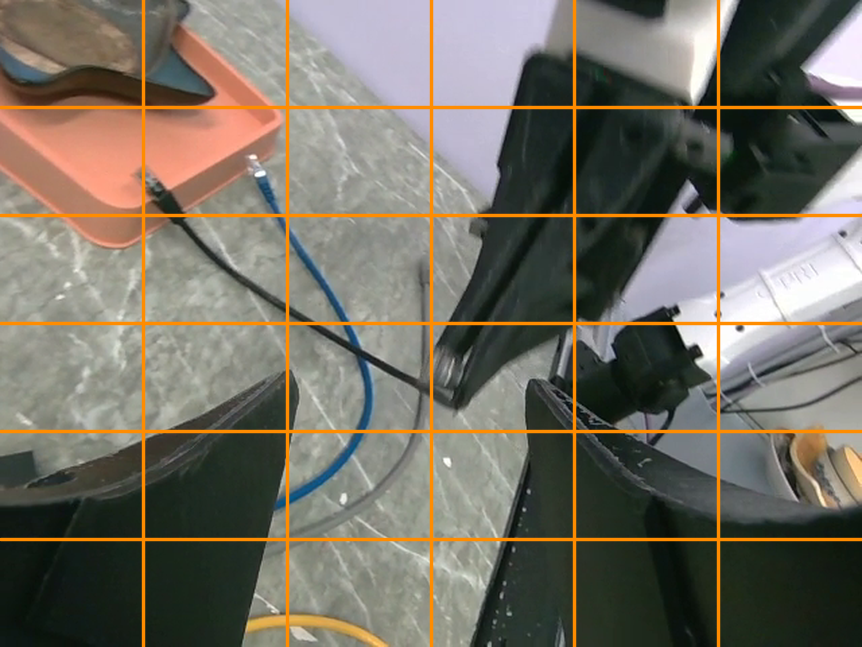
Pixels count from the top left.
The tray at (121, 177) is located 14.0 inches from the end effector's fingertips.
